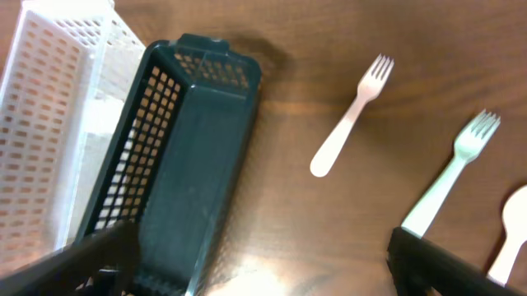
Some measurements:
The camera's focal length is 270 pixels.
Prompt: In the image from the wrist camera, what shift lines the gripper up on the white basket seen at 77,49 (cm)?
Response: Left by 26.6cm and up by 4.1cm

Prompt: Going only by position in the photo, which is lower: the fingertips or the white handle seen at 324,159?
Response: The fingertips

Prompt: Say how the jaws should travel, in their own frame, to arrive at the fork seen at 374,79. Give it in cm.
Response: Right by 13.3cm, up by 1.3cm and forward by 25.2cm

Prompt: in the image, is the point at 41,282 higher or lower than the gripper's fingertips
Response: Lower

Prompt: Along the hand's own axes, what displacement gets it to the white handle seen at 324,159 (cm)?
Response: Right by 7.3cm, down by 7.1cm and forward by 20.7cm

